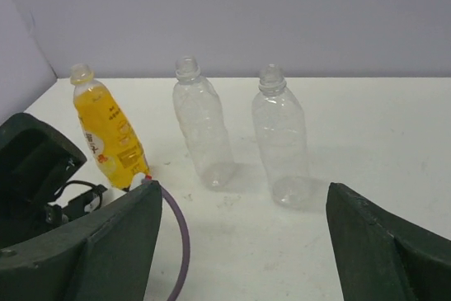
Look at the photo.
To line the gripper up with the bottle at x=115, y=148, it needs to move 20 centimeters to the left.
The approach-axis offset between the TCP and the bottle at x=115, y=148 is 26 centimeters.
